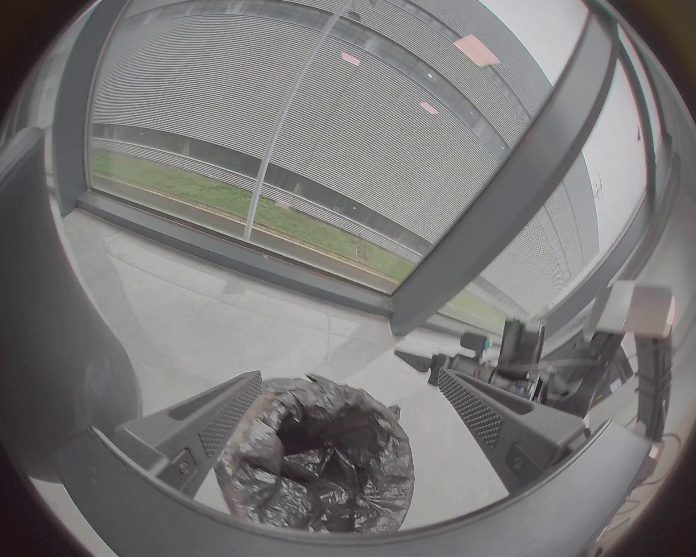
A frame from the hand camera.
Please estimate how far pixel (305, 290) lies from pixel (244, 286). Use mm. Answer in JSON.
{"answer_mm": 196}

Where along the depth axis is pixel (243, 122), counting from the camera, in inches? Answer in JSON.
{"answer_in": 13.6}

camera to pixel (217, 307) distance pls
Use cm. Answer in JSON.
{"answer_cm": 44.5}

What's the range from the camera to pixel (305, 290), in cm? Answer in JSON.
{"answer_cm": 62.1}

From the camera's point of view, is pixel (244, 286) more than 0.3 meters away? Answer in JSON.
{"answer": true}

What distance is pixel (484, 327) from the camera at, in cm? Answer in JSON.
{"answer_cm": 105.5}

